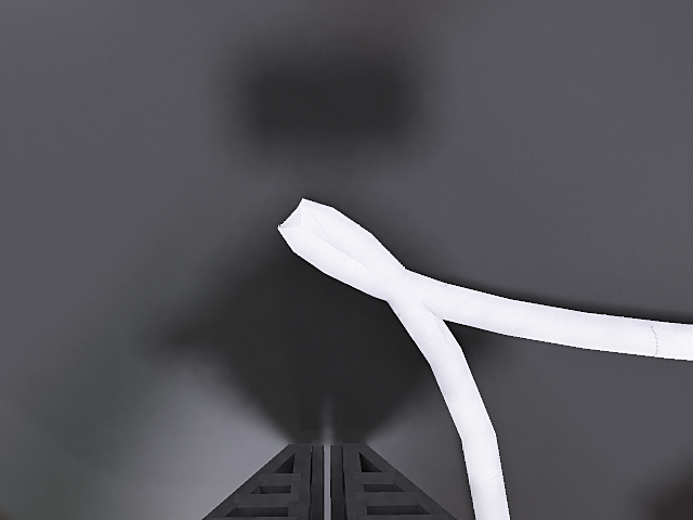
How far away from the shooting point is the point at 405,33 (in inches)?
3.44

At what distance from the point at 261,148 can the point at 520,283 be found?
0.047m

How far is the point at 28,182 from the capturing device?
91mm

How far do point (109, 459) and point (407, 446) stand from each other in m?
0.053

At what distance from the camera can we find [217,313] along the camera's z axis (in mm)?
97

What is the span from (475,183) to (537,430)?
0.045 meters

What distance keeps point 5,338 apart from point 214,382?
0.035 meters

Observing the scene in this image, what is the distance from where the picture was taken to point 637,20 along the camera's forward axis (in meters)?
0.088

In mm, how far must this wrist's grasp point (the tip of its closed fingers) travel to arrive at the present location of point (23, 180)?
66

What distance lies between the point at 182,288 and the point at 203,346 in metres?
0.010

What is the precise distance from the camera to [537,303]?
3.87 inches

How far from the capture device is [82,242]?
9.3 cm

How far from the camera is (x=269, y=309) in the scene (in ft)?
0.318

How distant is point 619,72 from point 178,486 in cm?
10.0

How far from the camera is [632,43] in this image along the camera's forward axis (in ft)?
0.291

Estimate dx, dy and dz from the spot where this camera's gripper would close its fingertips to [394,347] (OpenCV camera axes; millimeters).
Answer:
(11, -19, 1)

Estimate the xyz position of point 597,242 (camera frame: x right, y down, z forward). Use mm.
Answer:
(40, -3, 96)

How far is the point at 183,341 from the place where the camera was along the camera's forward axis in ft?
0.322

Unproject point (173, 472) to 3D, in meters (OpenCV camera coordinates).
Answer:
(-0.031, 0.038, 0.104)

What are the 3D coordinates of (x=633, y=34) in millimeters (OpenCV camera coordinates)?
(43, -33, 88)
